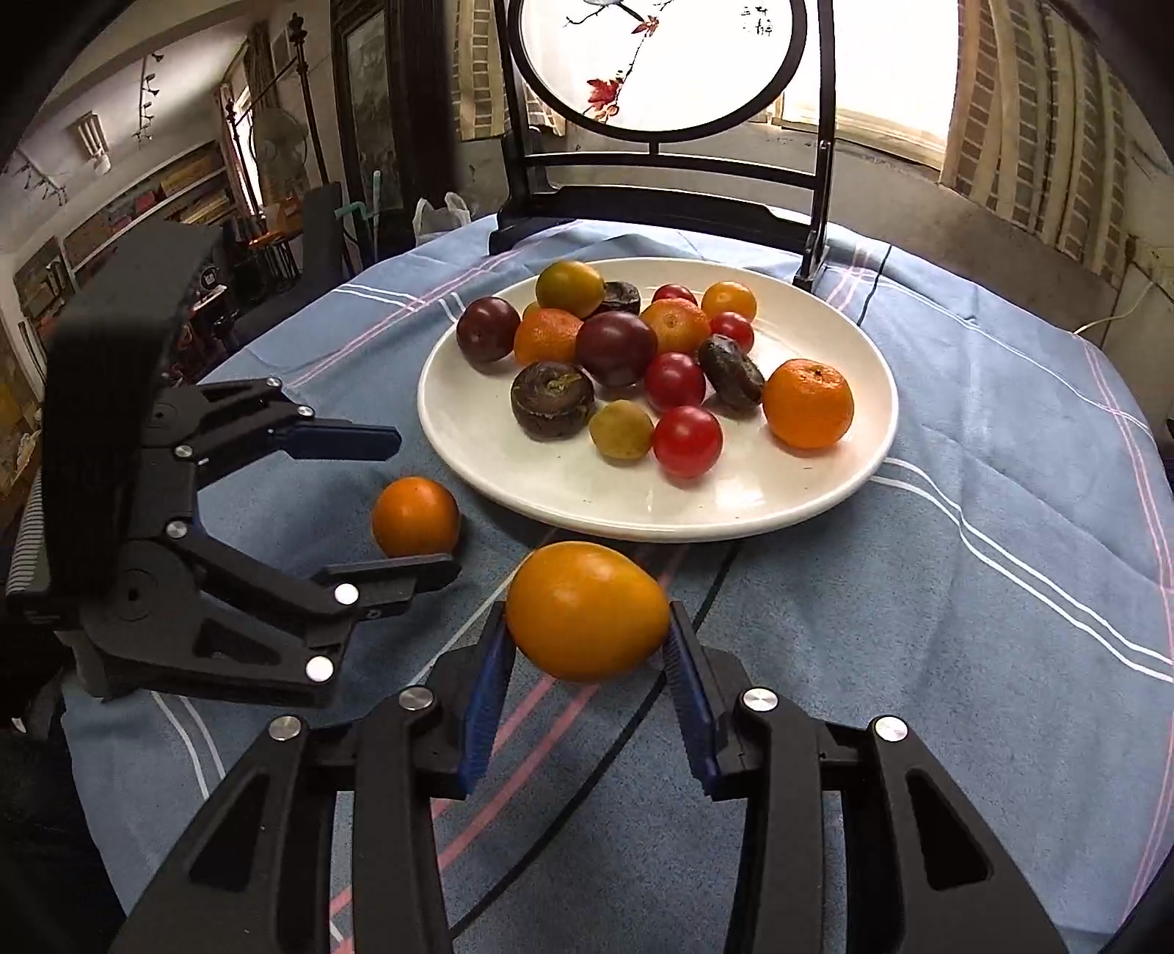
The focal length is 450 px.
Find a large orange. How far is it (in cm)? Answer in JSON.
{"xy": [585, 610], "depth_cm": 9.9}
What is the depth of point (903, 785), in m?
0.049
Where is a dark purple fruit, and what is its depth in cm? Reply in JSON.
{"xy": [486, 326], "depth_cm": 23.7}
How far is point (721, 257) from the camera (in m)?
0.398
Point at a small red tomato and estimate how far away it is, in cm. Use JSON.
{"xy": [687, 439], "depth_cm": 18.0}
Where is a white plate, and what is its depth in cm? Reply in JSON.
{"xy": [760, 485], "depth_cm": 18.9}
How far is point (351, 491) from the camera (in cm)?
21.6
